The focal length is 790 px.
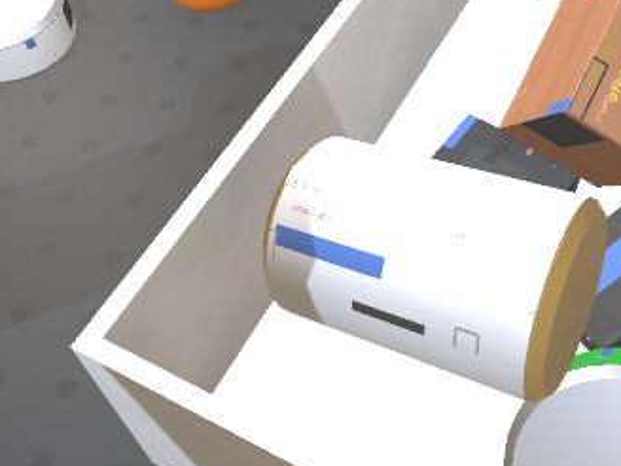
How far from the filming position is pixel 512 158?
418 mm

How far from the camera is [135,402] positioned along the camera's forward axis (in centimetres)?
28.8

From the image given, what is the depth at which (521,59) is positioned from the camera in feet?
1.64

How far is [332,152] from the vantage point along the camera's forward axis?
29.3cm

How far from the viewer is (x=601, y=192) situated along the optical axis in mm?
436

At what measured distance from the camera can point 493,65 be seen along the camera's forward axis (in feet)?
1.64

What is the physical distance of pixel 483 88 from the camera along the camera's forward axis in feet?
1.60

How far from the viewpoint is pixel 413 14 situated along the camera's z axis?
44.0cm

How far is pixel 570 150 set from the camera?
378 millimetres
